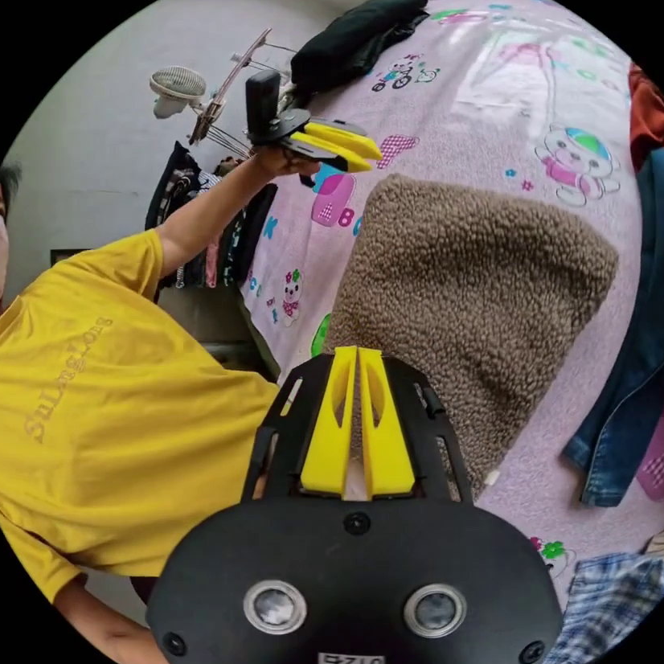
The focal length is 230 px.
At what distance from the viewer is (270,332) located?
2.205ft

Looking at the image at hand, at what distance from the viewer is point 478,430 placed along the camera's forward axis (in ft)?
0.601

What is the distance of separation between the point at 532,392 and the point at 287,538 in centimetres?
21.4

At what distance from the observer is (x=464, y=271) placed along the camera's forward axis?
183 mm

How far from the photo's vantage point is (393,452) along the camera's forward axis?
6.4 cm

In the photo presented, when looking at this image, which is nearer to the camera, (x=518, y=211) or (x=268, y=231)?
(x=518, y=211)

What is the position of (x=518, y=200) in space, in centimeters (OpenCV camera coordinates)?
(15.8, -11.9, 13.6)

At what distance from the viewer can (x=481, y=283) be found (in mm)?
176

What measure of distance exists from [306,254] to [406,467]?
1.800ft

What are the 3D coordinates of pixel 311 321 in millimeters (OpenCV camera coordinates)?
(-46, -23, 509)

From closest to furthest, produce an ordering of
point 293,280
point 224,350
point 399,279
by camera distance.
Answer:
point 399,279
point 293,280
point 224,350

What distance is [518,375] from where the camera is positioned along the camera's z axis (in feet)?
0.493

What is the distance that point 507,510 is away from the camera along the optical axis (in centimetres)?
17.5

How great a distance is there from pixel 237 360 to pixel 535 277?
2.397 m

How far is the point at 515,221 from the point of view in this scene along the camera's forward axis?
0.461 ft

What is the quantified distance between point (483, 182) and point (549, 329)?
0.749ft

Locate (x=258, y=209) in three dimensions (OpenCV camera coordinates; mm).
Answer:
(-276, -452, 753)

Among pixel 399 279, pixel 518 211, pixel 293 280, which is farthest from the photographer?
pixel 293 280

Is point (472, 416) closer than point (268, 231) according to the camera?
Yes

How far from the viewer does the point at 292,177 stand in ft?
2.174

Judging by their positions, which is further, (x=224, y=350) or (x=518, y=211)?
(x=224, y=350)

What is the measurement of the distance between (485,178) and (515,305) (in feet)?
0.682

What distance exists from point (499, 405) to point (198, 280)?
92.7 cm
